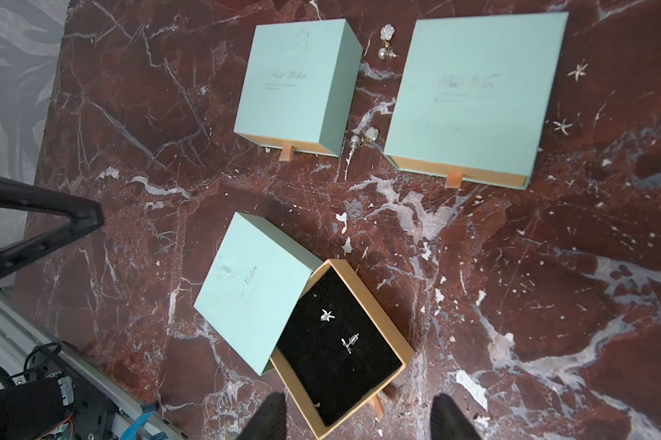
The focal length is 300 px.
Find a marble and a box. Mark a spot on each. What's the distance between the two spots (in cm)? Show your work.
Marble: pixel (590, 304), depth ≈ 18.6 cm
Box: pixel (480, 68), depth ≈ 18.8 cm
Difference in the image plane ≈ 15.2 cm
Depth difference = 18.8 - 18.6 = 0.2 cm
Distance = sqrt(difference in the image plane^2 + depth difference^2) = sqrt(15.2^2 + 0.2^2) = 15.2 cm
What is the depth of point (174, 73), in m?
0.371
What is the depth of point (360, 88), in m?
0.263
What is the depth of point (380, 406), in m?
0.226
